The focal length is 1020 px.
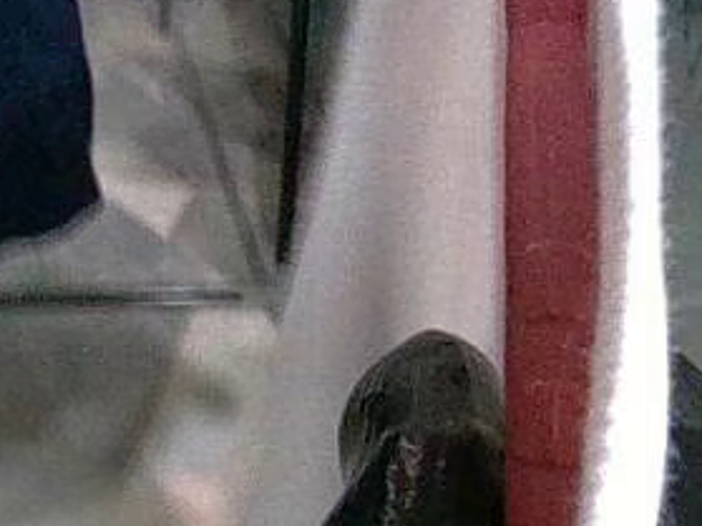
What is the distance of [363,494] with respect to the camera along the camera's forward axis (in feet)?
0.219

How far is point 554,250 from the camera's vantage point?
0.068m

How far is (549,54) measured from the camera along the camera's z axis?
0.229ft

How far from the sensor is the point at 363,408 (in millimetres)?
85

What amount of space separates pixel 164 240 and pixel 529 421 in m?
1.189

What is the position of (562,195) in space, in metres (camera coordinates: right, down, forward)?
(0.014, -0.005, 0.068)

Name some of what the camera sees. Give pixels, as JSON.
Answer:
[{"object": "smooth red plastic hanger", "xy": [549, 101]}]

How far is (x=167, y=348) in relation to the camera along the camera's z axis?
1.078 m

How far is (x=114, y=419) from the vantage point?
39.32 inches

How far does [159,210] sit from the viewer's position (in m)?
1.273

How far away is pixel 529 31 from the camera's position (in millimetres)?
71

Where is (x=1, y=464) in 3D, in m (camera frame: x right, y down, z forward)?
(-0.315, 0.183, 0.945)

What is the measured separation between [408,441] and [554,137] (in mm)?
23
